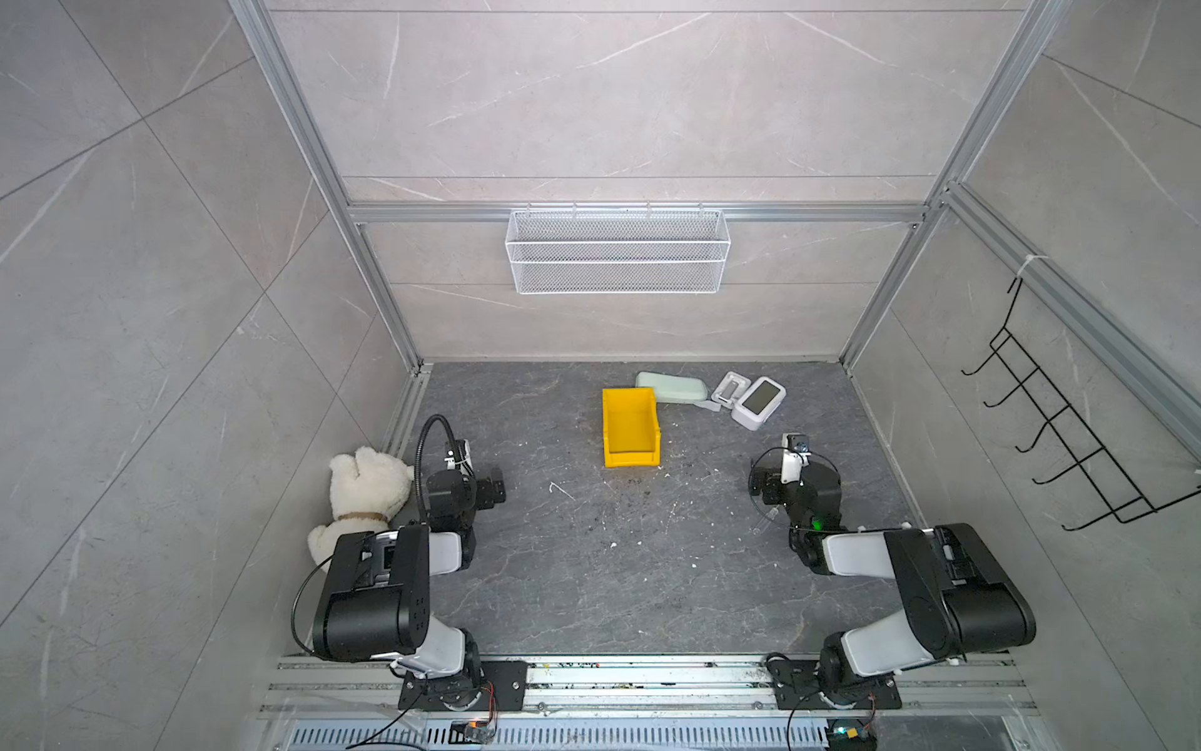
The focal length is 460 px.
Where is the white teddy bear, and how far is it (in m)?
(368, 487), 0.883 m
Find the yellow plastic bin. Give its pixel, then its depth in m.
(631, 430), 1.061 m
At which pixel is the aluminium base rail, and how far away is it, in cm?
(935, 686), 76.5 cm
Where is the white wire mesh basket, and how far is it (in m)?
(575, 249), 0.923 m
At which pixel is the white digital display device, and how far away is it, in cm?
(764, 398), 109.4 cm
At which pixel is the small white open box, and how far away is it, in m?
(727, 393), 1.144 m
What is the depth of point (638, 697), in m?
0.746
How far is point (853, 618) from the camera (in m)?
0.824
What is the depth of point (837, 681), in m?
0.671
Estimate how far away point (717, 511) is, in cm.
96.0
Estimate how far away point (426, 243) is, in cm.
100.9
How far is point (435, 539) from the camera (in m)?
0.605
